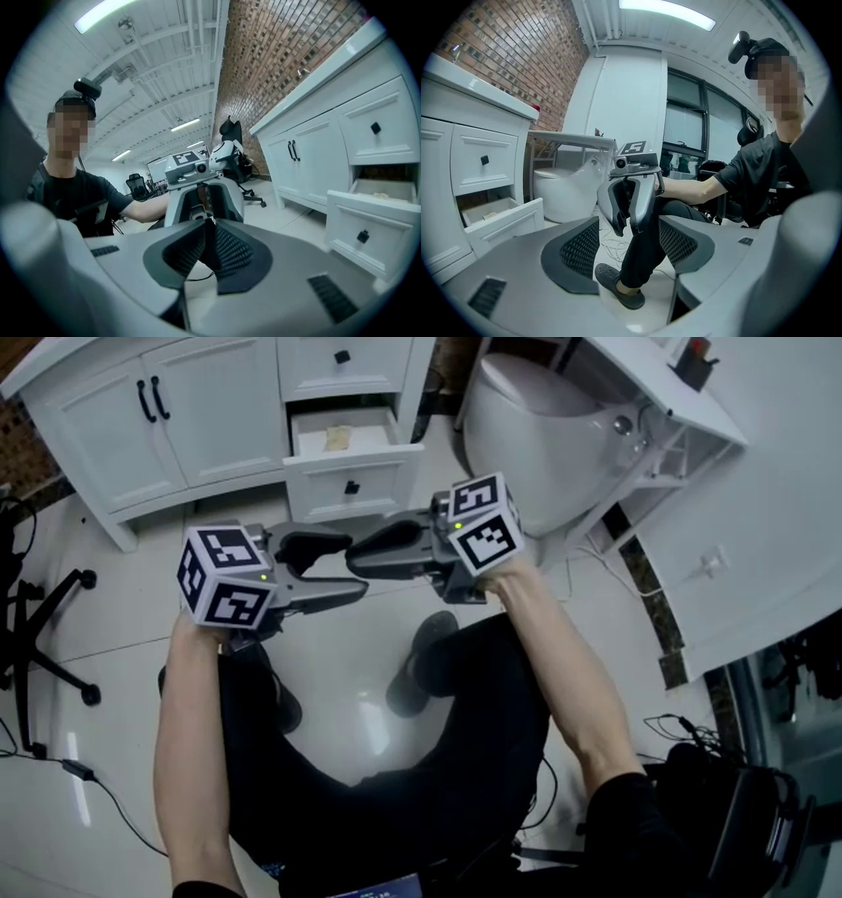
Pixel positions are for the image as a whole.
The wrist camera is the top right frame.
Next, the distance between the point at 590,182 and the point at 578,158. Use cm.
approx. 58.0 centimeters
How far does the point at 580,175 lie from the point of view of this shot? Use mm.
approx. 678 millimeters
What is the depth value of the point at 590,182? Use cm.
approx. 71.7 centimeters
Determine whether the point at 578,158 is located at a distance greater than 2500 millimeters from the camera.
nope
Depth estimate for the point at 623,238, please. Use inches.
approx. 26.6 inches
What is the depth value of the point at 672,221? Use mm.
approx. 88 millimeters
